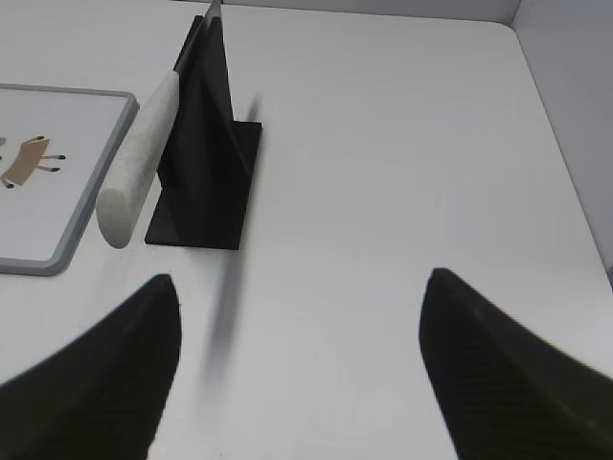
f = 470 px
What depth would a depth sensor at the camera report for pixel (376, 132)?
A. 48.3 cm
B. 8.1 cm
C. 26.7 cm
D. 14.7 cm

A. 48.3 cm

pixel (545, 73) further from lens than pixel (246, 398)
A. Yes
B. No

A. Yes

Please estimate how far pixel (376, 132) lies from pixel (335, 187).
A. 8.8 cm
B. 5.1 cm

A. 8.8 cm

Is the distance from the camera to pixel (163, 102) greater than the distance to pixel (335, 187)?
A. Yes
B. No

B. No

